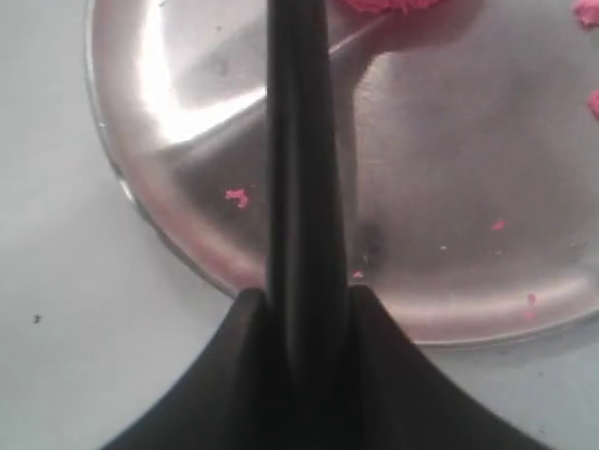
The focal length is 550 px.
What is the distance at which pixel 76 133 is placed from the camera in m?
0.245

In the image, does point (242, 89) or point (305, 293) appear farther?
point (242, 89)

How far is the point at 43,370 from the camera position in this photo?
226 mm

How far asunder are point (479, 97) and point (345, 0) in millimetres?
65

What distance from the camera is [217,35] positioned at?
23.1 cm

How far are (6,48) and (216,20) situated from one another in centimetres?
11.0

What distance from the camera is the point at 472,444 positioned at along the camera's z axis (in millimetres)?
67

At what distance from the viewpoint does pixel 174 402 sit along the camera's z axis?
3.40 inches

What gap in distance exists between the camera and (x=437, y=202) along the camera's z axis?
0.203 metres

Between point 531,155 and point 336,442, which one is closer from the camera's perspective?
point 336,442

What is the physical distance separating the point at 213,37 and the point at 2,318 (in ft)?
0.487

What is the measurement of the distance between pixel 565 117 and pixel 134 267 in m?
0.176

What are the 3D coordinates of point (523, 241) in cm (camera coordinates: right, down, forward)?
(7.9, 0.6, 19.5)

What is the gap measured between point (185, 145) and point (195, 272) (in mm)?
53

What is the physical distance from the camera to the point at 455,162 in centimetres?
20.5

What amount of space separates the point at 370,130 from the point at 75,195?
0.130 metres

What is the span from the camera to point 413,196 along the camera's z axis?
20.5 centimetres

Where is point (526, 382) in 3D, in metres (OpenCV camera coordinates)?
(0.077, 0.054, 0.192)

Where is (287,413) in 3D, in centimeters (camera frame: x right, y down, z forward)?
(-0.2, 3.4, 10.2)

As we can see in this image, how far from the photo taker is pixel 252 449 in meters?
0.100

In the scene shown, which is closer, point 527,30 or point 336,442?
point 336,442
